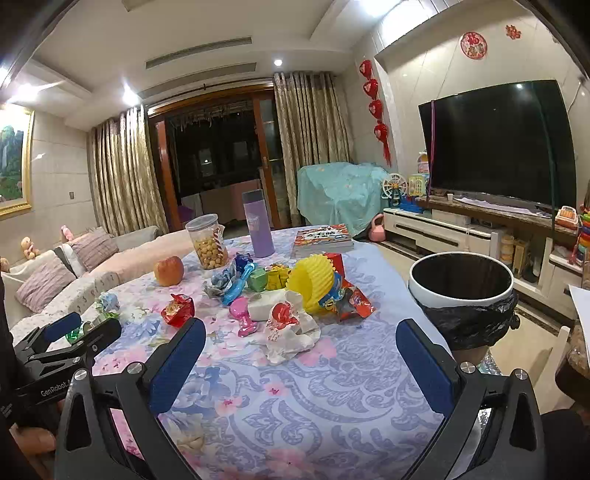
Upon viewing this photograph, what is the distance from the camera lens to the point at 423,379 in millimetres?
74

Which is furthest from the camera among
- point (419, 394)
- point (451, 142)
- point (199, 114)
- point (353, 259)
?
point (199, 114)

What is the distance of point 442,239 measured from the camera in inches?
53.55

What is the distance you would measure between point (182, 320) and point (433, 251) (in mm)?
1640

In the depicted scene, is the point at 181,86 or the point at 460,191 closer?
the point at 460,191

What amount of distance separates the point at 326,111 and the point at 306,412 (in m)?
3.21

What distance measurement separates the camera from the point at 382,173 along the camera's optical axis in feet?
6.81

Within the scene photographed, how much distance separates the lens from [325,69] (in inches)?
92.56

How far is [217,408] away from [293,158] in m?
2.87

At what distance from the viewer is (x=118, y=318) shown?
40.3 cm

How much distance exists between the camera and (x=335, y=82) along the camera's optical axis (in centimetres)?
254.9

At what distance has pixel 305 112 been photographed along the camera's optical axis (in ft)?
8.38

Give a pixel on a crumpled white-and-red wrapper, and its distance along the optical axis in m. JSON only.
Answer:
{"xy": [290, 327], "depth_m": 0.253}

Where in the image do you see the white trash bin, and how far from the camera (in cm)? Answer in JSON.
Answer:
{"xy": [461, 292], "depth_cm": 39.4}

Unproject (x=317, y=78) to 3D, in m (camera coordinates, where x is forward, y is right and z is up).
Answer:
(2.444, 0.240, 2.409)

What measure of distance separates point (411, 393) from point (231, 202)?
4.08 metres

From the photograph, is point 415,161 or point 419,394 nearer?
point 419,394

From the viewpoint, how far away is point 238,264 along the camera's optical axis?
1.724ft

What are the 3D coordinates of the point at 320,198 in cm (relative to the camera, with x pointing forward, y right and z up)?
(227.4, 21.2, 56.3)
